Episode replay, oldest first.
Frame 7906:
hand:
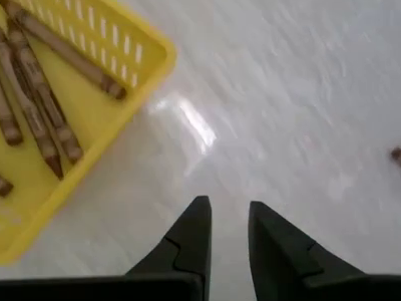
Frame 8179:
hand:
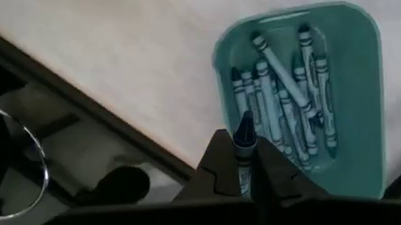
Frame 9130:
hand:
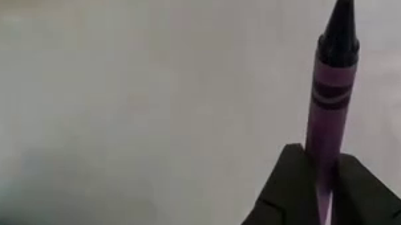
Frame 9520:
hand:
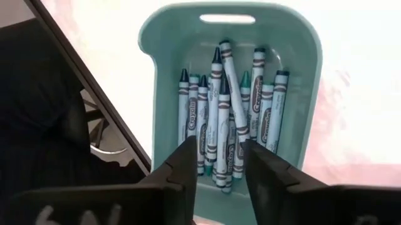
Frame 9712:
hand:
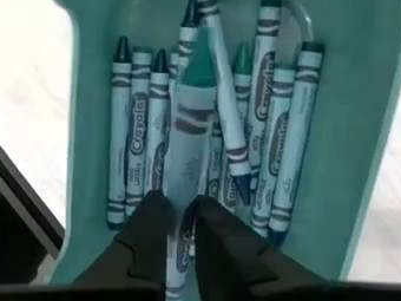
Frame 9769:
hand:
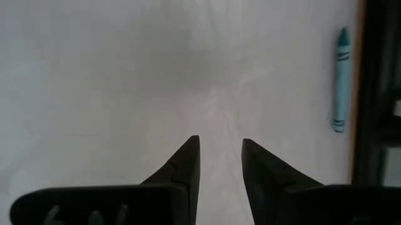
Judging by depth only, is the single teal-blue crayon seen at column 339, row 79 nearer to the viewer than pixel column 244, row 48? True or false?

False.

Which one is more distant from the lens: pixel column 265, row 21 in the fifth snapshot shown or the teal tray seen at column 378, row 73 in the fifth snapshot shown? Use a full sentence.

Measured from the camera, the farther of pixel column 265, row 21 in the fifth snapshot shown and the teal tray seen at column 378, row 73 in the fifth snapshot shown is pixel column 265, row 21 in the fifth snapshot shown.

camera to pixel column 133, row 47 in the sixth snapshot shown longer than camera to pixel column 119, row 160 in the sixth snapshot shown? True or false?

False.

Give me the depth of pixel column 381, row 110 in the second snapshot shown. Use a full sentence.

The distance from the camera to pixel column 381, row 110 in the second snapshot shown comes out to 171 millimetres.

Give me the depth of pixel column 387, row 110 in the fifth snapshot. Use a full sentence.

Pixel column 387, row 110 in the fifth snapshot has a depth from the camera of 111 millimetres.

